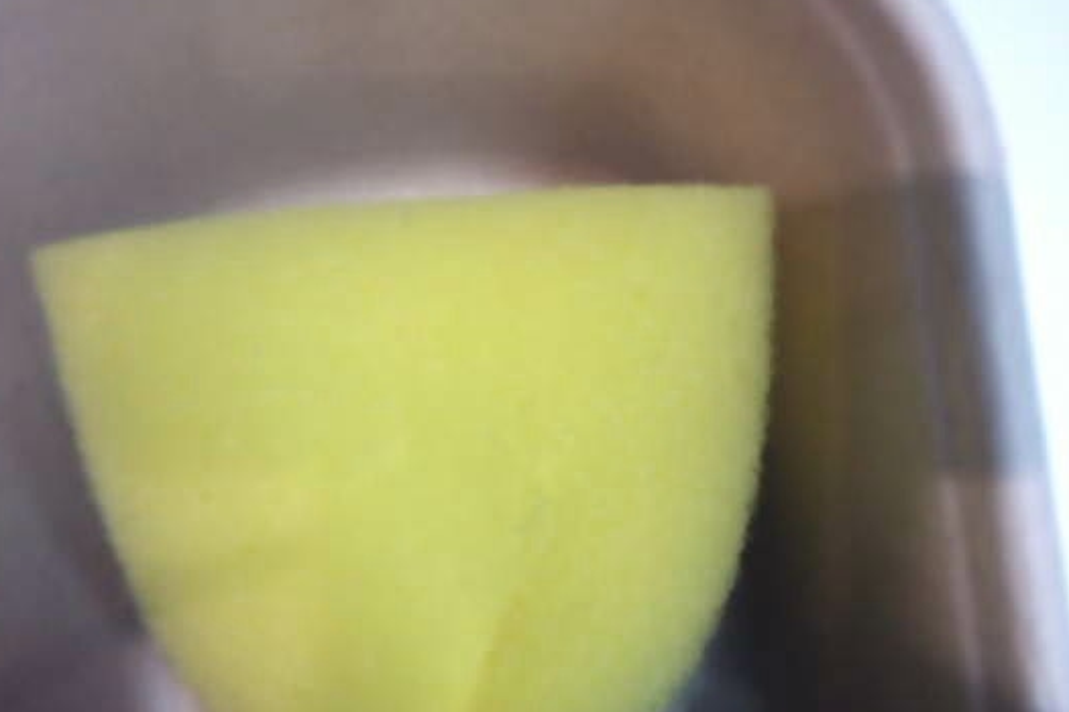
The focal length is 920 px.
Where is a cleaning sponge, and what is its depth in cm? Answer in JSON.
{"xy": [424, 529], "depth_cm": 8.0}
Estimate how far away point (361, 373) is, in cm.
8.0
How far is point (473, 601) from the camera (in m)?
0.079
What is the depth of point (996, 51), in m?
0.124
